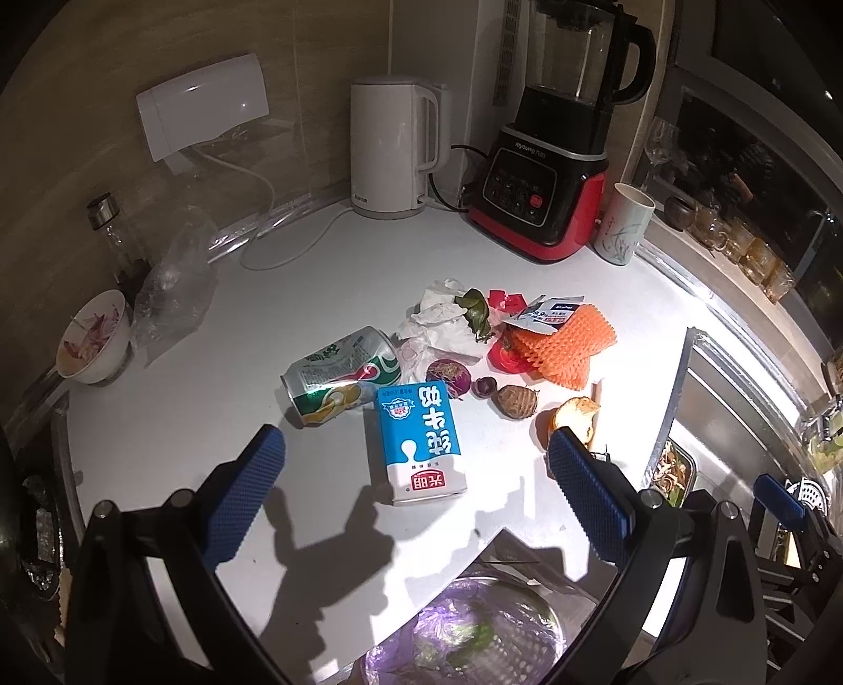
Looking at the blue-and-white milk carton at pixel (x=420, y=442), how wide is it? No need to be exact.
Around 6 cm.
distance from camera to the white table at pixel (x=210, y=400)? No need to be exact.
Around 32 cm.
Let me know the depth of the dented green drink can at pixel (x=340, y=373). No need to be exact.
Around 29 cm.
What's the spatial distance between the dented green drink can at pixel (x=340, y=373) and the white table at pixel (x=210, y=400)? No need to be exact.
Around 18 cm.
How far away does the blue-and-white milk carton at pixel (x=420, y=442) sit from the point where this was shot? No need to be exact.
Around 26 cm.
